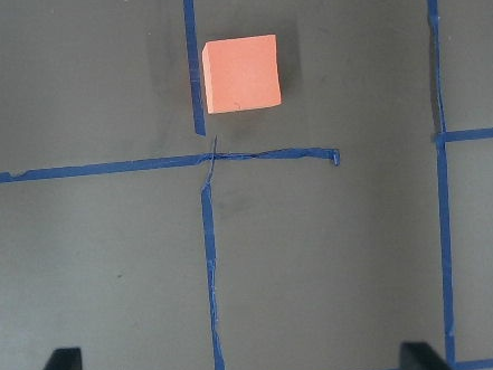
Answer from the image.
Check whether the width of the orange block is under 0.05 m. no
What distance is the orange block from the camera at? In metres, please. 0.452 m
